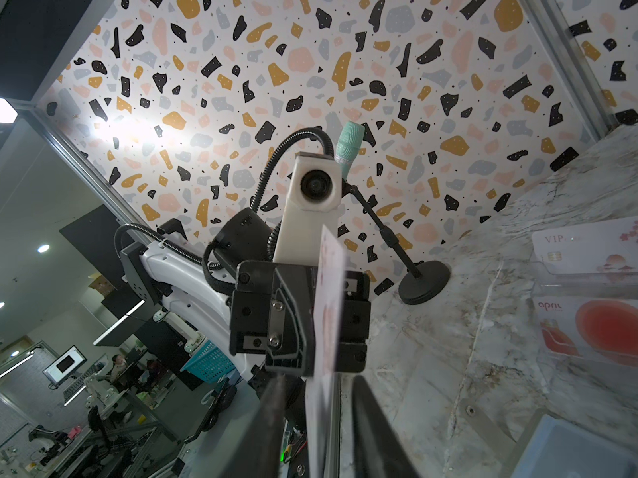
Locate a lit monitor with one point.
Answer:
(64,363)

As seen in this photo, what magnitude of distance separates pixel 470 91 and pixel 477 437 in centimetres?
61.3

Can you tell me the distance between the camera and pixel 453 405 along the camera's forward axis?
0.339m

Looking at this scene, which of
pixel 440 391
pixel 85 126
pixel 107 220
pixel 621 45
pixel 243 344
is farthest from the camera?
pixel 107 220

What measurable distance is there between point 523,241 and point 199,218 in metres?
0.754

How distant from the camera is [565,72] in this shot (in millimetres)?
546

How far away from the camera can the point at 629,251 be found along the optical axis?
23.8cm

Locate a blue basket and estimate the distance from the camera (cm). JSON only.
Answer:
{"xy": [208, 366], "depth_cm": 92.6}

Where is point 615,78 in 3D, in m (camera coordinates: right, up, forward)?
(0.553, 0.280, 0.498)

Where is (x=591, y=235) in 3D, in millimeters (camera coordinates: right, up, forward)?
(262, 3, 258)

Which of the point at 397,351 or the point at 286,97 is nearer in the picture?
the point at 397,351

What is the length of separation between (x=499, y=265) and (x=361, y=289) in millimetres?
380

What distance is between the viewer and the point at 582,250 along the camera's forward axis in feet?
0.874

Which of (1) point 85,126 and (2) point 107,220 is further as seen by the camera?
(2) point 107,220

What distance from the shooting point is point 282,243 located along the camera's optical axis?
0.195m

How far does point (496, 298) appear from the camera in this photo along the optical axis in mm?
419

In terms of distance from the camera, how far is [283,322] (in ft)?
0.566

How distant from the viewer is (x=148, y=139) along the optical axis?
2.323 feet

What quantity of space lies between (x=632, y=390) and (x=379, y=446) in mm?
329
